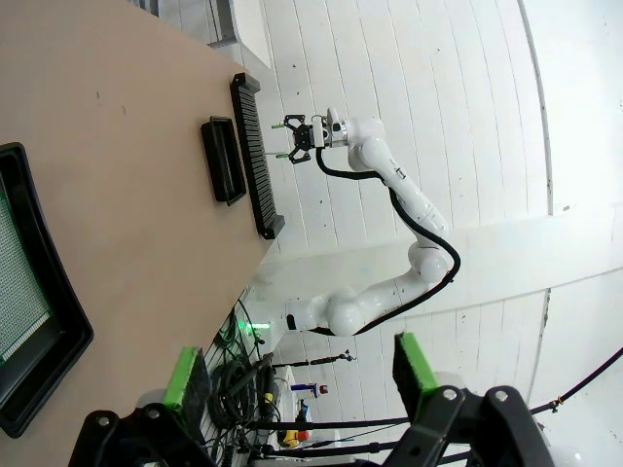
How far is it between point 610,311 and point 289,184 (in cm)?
278.6

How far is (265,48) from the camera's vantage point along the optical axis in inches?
57.90

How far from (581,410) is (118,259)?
11.608ft

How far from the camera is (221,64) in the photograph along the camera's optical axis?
0.826 meters

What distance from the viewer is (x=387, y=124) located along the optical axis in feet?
6.397

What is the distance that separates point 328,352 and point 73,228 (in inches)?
91.33

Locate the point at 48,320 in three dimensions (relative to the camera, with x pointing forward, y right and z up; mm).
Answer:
(250, -238, -75)

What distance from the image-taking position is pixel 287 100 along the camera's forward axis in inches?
78.35

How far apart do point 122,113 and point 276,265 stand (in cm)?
187.7

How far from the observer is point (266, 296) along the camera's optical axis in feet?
7.605

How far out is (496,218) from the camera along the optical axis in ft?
6.580

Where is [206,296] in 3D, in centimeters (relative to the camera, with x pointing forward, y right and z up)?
(61.0, -18.7, -10.5)

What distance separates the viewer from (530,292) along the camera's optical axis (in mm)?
2131

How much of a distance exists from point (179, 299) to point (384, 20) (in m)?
1.983

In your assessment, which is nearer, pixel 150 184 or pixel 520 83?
pixel 150 184

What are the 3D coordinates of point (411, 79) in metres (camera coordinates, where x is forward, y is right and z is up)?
(1.858, 0.590, 0.930)

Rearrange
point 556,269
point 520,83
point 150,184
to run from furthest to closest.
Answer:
point 556,269
point 520,83
point 150,184

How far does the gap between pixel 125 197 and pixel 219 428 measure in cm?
66.6

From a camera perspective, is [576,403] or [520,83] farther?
[576,403]

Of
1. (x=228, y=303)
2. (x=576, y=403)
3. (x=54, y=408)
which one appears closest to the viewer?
(x=54, y=408)

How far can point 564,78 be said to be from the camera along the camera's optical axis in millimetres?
1704

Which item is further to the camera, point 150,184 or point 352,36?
point 352,36

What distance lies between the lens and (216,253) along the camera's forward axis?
0.679 m
